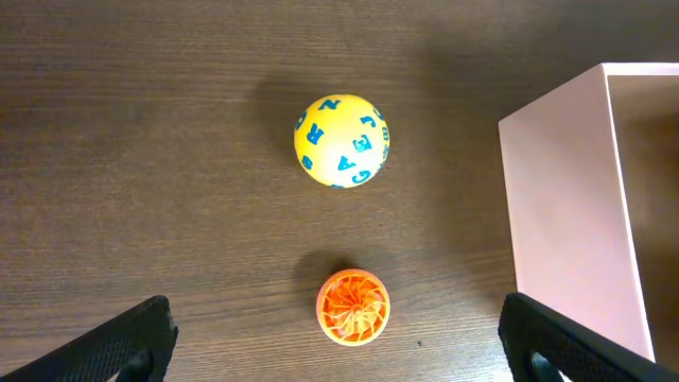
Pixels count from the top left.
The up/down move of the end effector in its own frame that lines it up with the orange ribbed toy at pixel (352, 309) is 10.2 cm down.
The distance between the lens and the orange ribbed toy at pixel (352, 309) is 23.3 cm.
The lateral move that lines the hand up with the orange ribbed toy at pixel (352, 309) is 0.8 cm to the right.
